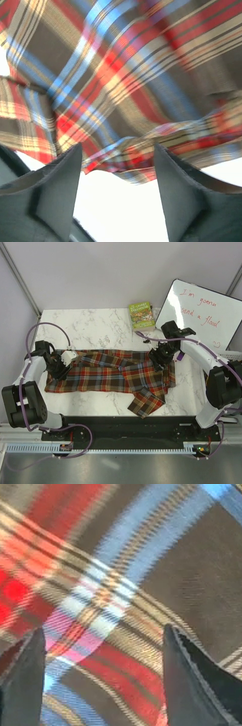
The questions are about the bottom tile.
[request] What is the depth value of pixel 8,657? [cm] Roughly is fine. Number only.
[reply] 12
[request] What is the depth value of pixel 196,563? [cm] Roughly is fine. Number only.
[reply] 17
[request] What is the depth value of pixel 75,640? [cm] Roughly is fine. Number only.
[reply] 20
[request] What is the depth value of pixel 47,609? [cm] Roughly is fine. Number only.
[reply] 19
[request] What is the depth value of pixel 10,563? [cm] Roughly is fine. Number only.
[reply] 17
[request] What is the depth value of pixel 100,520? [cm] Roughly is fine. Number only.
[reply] 16
